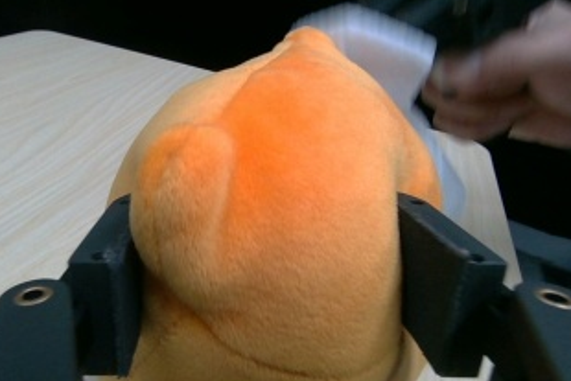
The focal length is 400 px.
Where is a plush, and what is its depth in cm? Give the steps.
Location: (277, 151)
Edges: (130, 215), (397, 228)
Size in pixels = √((397 - 130)² + (228 - 215)²) = 267 px
Physical size ≈ 5.1 cm
Distance = focal length · physical size / size in pixels = 400 · 5.1 / 267 = 7.6 cm
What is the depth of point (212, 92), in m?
0.085
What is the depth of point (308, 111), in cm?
7.9
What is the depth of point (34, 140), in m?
0.317
